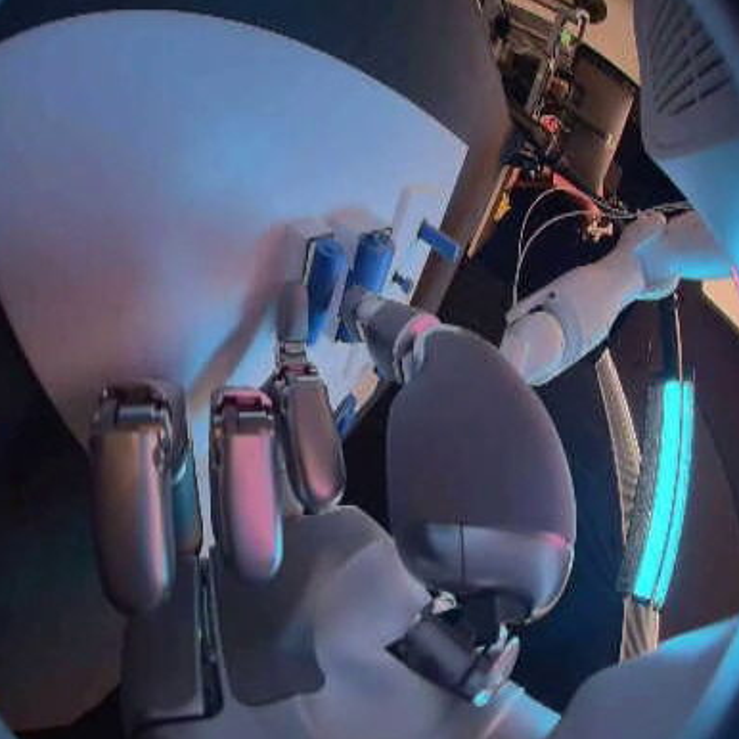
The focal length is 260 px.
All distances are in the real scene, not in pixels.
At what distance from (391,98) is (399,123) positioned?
0.019m

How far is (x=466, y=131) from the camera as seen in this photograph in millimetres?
240

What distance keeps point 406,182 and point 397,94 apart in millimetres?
66

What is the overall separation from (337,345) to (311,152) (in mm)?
145

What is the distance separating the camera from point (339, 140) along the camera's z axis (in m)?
0.107

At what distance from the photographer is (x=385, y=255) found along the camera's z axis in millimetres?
145

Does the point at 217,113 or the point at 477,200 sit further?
the point at 477,200

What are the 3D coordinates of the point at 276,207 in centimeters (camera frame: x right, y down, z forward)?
(-4.0, -5.7, 9.9)

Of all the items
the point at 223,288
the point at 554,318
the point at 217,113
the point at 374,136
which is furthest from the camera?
the point at 554,318

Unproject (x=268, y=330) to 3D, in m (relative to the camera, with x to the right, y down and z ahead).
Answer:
(-0.056, -0.018, 0.136)

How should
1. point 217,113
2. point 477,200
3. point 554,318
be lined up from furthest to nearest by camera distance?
1. point 477,200
2. point 554,318
3. point 217,113

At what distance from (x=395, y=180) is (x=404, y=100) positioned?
4.8 cm

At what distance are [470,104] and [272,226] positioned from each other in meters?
0.262

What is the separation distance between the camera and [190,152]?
56 mm

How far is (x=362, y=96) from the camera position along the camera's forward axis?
0.103 meters

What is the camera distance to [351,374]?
1.016 ft

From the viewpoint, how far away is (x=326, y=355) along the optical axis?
21.8 centimetres

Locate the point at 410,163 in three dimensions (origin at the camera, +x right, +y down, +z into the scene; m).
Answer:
(0.035, -0.128, 0.176)

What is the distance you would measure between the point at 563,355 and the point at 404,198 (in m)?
0.335

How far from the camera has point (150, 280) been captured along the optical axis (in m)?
0.065

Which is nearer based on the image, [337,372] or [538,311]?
[337,372]

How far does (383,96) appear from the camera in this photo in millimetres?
114

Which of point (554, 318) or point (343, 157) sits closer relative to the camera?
point (343, 157)
